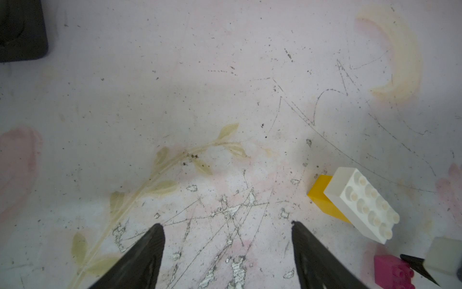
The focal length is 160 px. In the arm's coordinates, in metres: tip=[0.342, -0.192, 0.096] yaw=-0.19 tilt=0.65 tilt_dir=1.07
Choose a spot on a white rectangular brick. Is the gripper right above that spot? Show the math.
White rectangular brick: pixel (360, 202)
Going straight down, the gripper lands at: (210, 203)
Offset right in the image ≈ 0.126 m
Offset up in the image ≈ 0.007 m
Image right, in the arm's axes = (cos(yaw), sin(yaw)) = (cos(-0.19), sin(-0.19)) = (0.982, -0.189)
Image up, in the arm's axes = (-sin(yaw), cos(yaw)) = (0.189, 0.982)
Move = offset right × image right + offset up × image up = 0.126 × (0.982, -0.189) + 0.007 × (0.189, 0.982) = (0.125, -0.017) m
New position = tip + move = (0.342, -0.192) + (0.125, -0.017) = (0.467, -0.209) m
Length of the move = √(0.125² + (-0.017)²) = 0.126 m
Lined up (within 0.02 m)? 0.126 ≥ 0.02, so no
